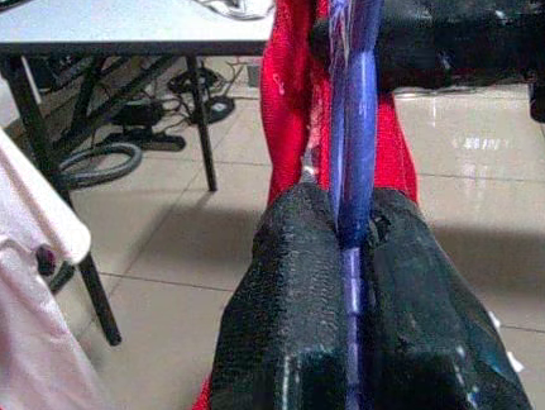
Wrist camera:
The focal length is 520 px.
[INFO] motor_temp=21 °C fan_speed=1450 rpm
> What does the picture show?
Black gripper fingers hold a blue plastic object in front of some red fabric, with a white table and a tiled floor behind.
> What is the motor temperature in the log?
21 °C
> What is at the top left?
A white table with dark legs
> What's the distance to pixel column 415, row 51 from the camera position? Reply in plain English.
It's 16.6 centimeters away.
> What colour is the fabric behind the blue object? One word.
Red
